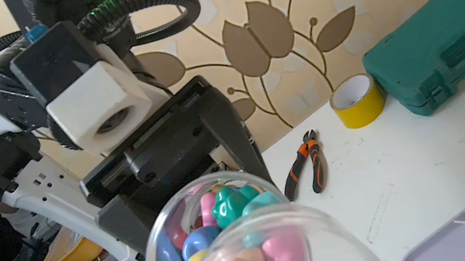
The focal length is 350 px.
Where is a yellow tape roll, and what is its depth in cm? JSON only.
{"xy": [357, 88], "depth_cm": 65.9}
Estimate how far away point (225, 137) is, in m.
0.208
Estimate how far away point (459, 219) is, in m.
0.412
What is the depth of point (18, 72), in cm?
15.5
